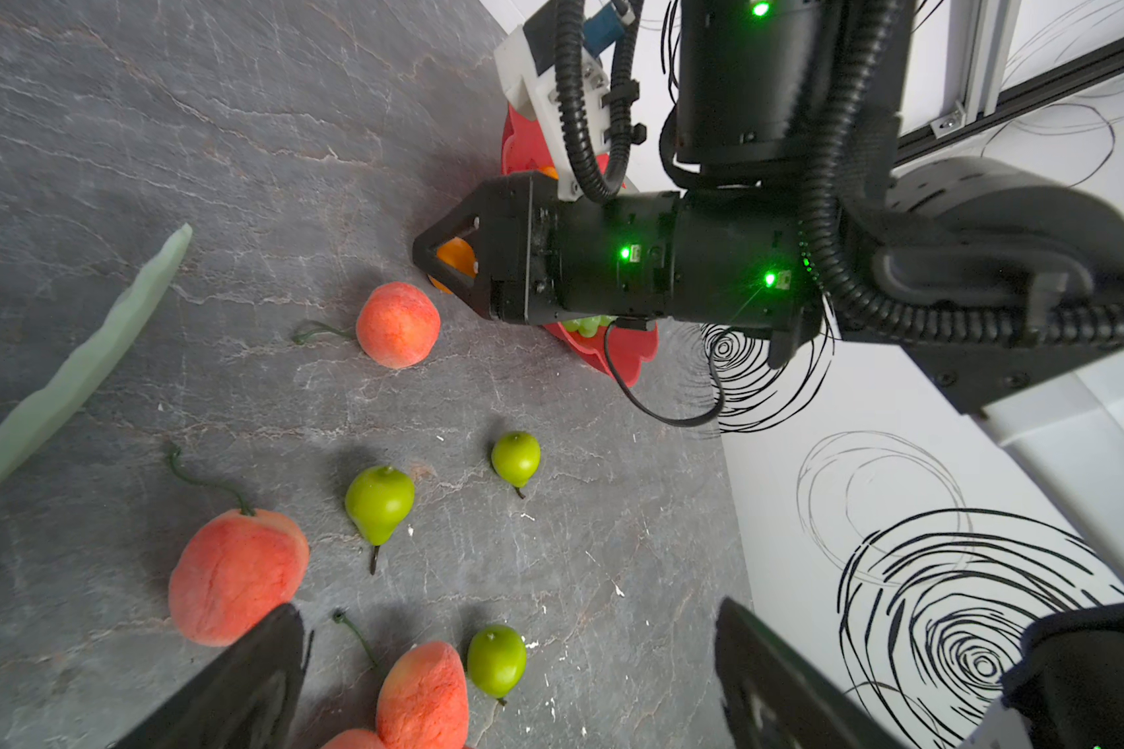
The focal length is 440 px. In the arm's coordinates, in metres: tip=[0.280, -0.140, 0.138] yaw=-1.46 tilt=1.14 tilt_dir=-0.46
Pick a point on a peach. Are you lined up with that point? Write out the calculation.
Peach: pixel (420, 713)
Where the gripper would land if it went straight down: (247, 604)
Offset right in the picture: about 0.060 m
Offset up in the picture: about -0.039 m
Picture right, in the arm's axes = (cos(yaw), sin(yaw)) = (cos(-1.46), sin(-1.46)) = (0.111, -0.994)
Picture up, in the arm's axes = (-sin(yaw), cos(yaw)) = (0.994, 0.111)
Move = offset right * picture right + offset up * picture up = 0.060 * (0.111, -0.994) + (-0.039) * (0.994, 0.111) = (-0.032, -0.064) m
Goal = tip + move = (0.280, -0.140) + (-0.032, -0.064) = (0.248, -0.204) m
Length of the move = sqrt((-0.032)^2 + (-0.064)^2) = 0.072 m
Lined up (within 0.02 m)? 0.072 >= 0.02, so no
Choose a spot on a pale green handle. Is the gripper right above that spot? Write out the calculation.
Pale green handle: pixel (47, 408)
Where the gripper would land if it went straight down: (247, 604)
Offset right in the picture: about -0.074 m
Offset up in the picture: about 0.049 m
Picture right, in the arm's axes = (cos(yaw), sin(yaw)) = (cos(-1.46), sin(-1.46)) = (0.111, -0.994)
Picture up, in the arm's axes = (-sin(yaw), cos(yaw)) = (0.994, 0.111)
Move = offset right * picture right + offset up * picture up = -0.074 * (0.111, -0.994) + 0.049 * (0.994, 0.111) = (0.040, 0.079) m
Goal = tip + move = (0.280, -0.140) + (0.040, 0.079) = (0.320, -0.061) m
Length of the move = sqrt(0.040^2 + 0.079^2) = 0.089 m
Lined up (within 0.02 m)? 0.089 >= 0.02, so no
